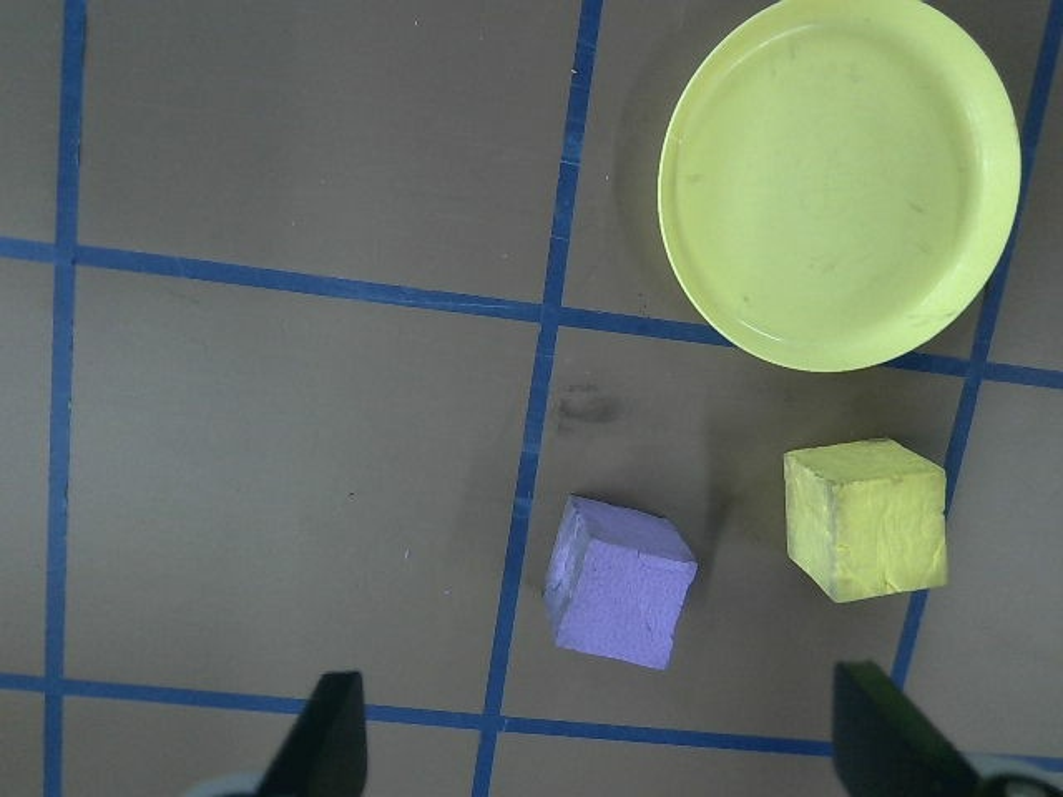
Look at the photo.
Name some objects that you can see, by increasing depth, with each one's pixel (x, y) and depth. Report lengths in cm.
purple cube: [618, 578]; 36.6 cm
yellow cube: [866, 518]; 37.1 cm
yellow plate: [837, 183]; 39.5 cm

